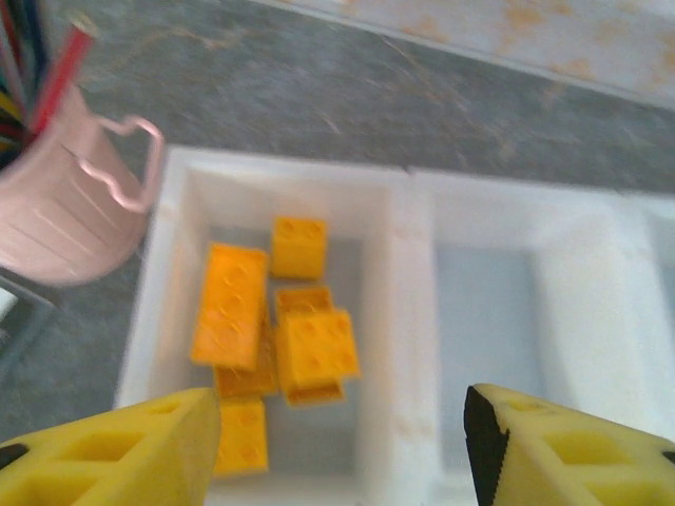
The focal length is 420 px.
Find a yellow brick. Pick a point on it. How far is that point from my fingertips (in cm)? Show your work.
Where the fingertips would meet: pixel (337, 407), depth ≈ 9.4 cm
Yellow brick: pixel (299, 239), depth ≈ 24.2 cm
Forward = object depth - fingertip depth = 24.2 - 9.4 = 14.8 cm
Right of the fingertips ≈ -2.1 cm
Down from the fingertips ≈ -4.3 cm
Straight-line distance = √(forward² + right² + down²) = √(14.8² + (-2.1)² + (-4.3)²) = 15.6 cm
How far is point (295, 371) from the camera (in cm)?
18.7
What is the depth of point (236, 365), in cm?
21.2
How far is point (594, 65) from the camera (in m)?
0.368
